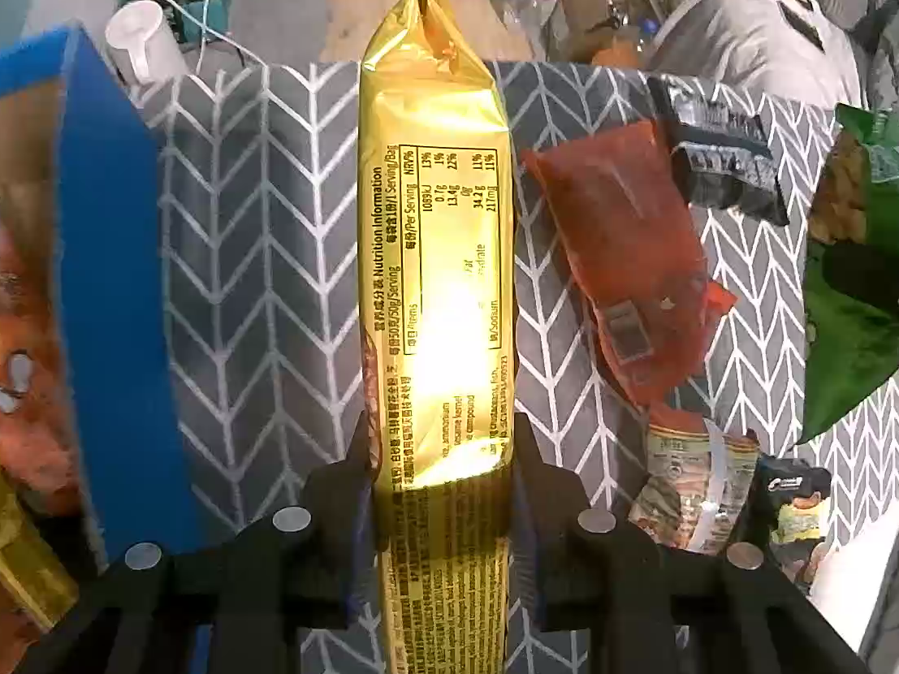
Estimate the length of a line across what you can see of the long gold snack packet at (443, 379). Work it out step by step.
Physical span ≈ 2.8 cm
Edges: (365, 380), (515, 379)
Span in the image = √((515 - 365)² + (380 - 379)²) = 150 px
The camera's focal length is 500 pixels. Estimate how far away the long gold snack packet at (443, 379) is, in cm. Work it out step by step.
Depth = focal length × physical span / span in the image = 500 × 2.8 / 150 = 9.3 cm
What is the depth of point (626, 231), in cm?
24.2
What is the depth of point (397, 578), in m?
0.09
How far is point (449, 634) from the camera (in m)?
0.10
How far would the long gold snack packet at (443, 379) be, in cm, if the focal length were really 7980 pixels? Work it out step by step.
Depth = focal length × physical span / span in the image = 7980 × 2.8 / 150 = 149.0 cm
